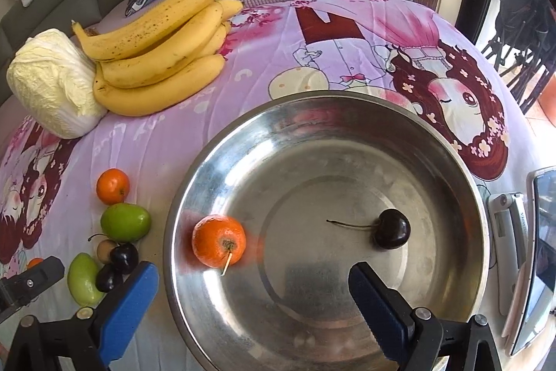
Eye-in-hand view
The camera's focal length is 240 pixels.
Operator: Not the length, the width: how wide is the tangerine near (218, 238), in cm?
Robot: About 3.6 cm.
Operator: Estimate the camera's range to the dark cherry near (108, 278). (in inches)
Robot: About 6.6 in.
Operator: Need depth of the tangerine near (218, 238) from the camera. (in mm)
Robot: Close to 148 mm.
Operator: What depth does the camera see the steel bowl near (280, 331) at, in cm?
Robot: I'd estimate 14.7 cm.
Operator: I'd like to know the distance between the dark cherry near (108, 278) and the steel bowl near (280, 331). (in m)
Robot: I get 0.147 m.
